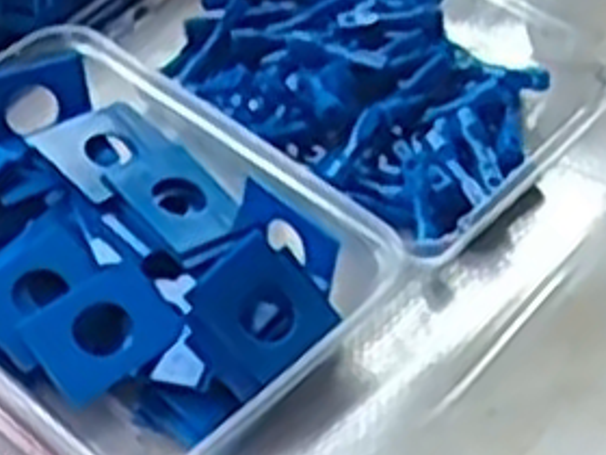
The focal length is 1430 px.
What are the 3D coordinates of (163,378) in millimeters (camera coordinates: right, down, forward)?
(-41, 44, 418)

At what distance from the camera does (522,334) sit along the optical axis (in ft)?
1.420

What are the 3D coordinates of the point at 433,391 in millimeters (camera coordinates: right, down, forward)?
(39, 49, 428)

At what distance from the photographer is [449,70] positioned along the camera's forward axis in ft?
1.642

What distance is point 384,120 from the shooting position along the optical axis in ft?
1.577

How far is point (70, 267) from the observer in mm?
439

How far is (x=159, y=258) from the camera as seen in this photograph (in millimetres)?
439

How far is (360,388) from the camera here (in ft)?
1.417

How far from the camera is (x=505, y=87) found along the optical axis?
1.596 ft

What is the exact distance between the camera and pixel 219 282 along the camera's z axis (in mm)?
432

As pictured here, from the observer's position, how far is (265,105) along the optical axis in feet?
1.638

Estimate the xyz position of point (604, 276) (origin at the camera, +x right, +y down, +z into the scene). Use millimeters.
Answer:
(94, 15, 445)
